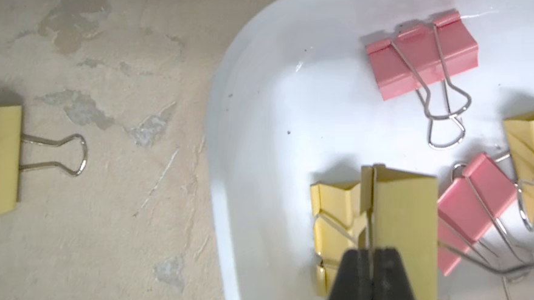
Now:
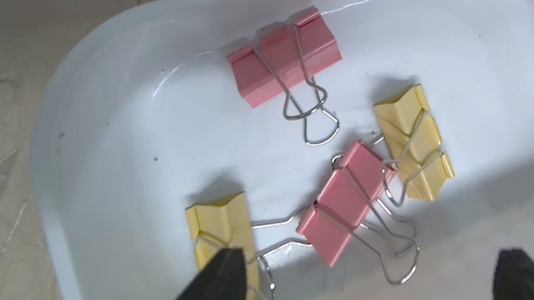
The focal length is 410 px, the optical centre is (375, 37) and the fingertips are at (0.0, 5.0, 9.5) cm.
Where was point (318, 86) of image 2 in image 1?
[461, 91]
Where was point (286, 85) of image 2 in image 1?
[419, 84]
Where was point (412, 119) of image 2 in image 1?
out of view
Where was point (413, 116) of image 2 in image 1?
out of view
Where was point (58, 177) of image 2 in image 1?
[224, 137]
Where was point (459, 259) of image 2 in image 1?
out of view
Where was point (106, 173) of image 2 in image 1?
[253, 138]
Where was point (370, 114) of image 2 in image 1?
[498, 128]
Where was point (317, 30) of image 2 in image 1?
[457, 33]
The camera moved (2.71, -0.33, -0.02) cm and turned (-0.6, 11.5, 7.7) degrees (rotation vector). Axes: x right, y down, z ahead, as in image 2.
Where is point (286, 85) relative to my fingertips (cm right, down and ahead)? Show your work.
In image 1: (419, 84)
Lens distortion: small
Without the rotation = (419, 84) rotated by (0.6, -11.5, -7.7) degrees = (342, 79)
Shift in x = 342 − 286 = 56 px
Pixels from centre = 342 − 375 = -33 px
Depth = (focal length × move right − pixels from centre × move ahead) ÷ shift = (410 × 2.71 − (-33) × (-0.02)) ÷ 56 = (1111.1 − 0.66) ÷ 56 = 1110.44 ÷ 56 = 19.8 cm
Right of the camera = (x − centre x) × depth ÷ focal length = (286 − 375) × 19.8 ÷ 410 = -4.3 cm
Down from the camera = (y − centre y) × depth ÷ focal length = (85 − 37) × 19.8 ÷ 410 = 2.3 cm
From the fingertips = (right, down, depth) − fingertips = (-4.3, 2.3, 19.8) − (0.0, 5.0, 9.5) = (-4.3, -2.7, 10.3) cm
Between the fingers? no
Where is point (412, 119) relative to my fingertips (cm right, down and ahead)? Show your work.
In image 1: out of view, so can't triangulate
Depth ≈ 20.8 cm
Right of the camera ≈ 1.9 cm
Down from the camera ≈ 3.9 cm
From the fingertips = (right, down, depth) − fingertips = (1.9, 3.9, 20.8) − (0.0, 5.0, 9.5) = (1.9, -1.1, 11.3) cm
Between the fingers? no
